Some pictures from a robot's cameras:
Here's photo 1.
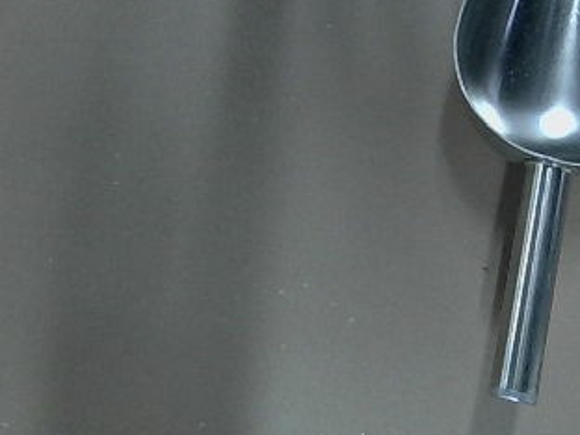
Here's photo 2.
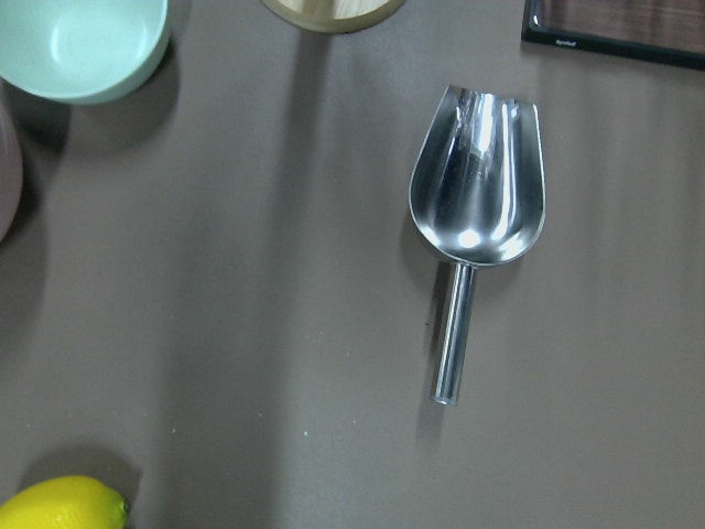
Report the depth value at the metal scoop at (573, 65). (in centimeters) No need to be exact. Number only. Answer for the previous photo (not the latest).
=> 35
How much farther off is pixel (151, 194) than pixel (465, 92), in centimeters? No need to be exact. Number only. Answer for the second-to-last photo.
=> 5
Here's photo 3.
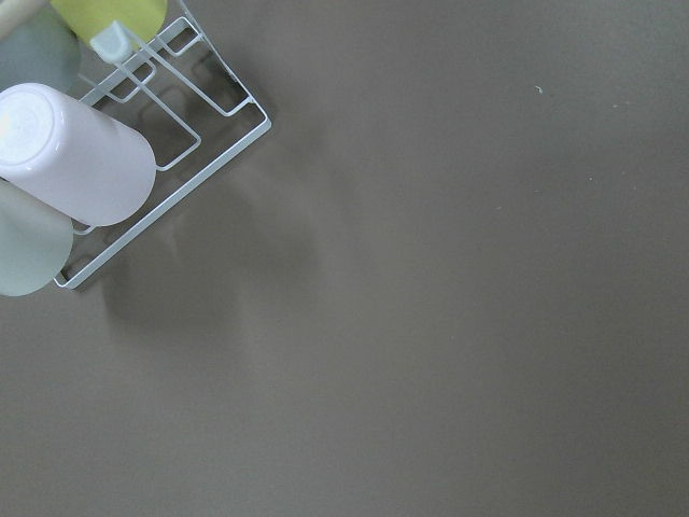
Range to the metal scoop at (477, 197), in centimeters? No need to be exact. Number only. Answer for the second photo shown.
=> 37
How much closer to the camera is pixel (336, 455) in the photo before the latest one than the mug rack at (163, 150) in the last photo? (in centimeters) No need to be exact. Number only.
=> 7
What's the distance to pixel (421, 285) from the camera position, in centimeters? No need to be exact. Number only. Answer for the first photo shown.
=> 38
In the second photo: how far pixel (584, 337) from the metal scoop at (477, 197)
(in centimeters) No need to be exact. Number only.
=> 14
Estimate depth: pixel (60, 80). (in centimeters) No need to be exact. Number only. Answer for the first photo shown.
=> 39
